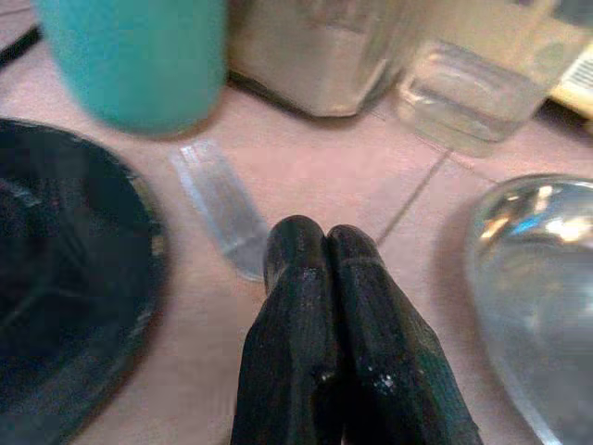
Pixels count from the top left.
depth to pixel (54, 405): 0.105 m
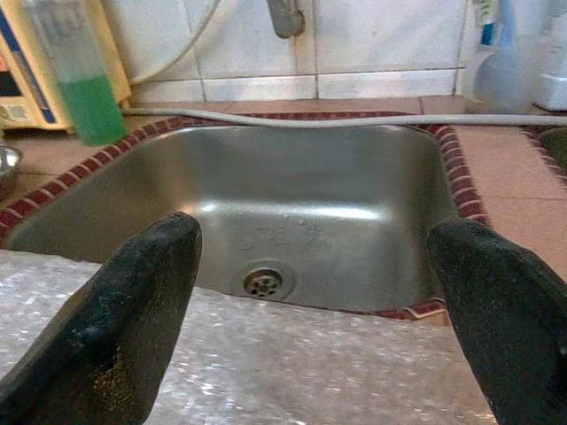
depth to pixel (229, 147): 0.510 m
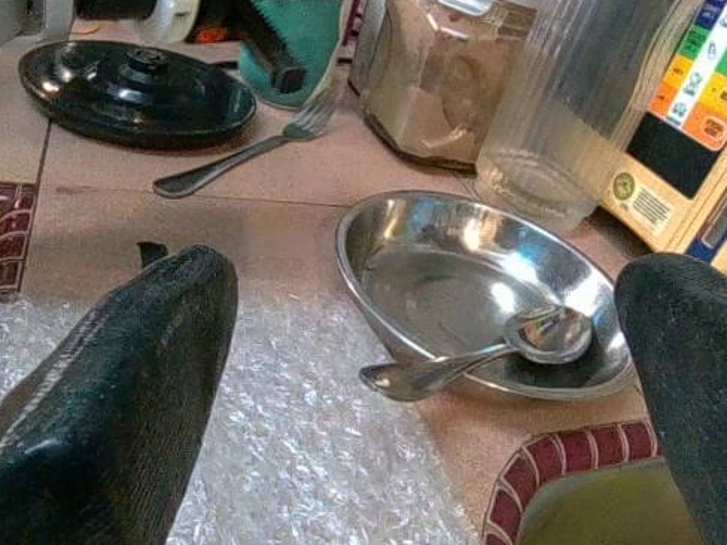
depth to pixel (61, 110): 0.358 m
